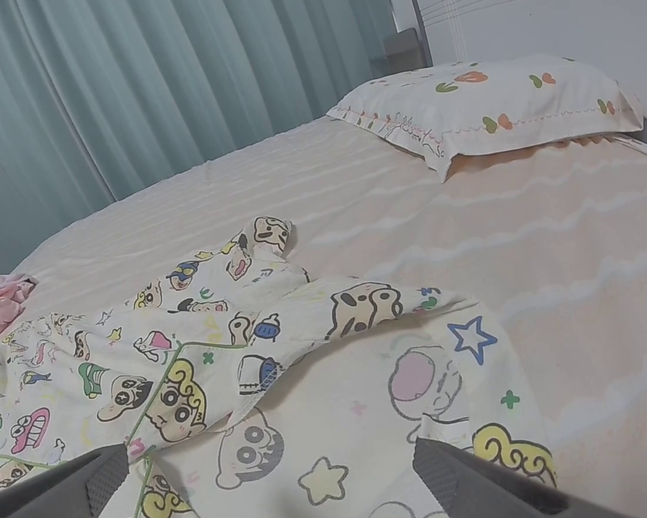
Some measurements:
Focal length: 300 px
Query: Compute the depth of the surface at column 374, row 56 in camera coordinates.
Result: Close to 137.4 cm.
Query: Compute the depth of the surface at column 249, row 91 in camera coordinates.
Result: Close to 132.5 cm.
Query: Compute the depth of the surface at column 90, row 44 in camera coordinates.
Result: Close to 103.2 cm.
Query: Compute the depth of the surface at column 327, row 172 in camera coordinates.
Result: Close to 50.6 cm.
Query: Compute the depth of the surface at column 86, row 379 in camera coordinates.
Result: Close to 19.6 cm.
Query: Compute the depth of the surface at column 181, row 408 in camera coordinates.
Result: Close to 14.8 cm.
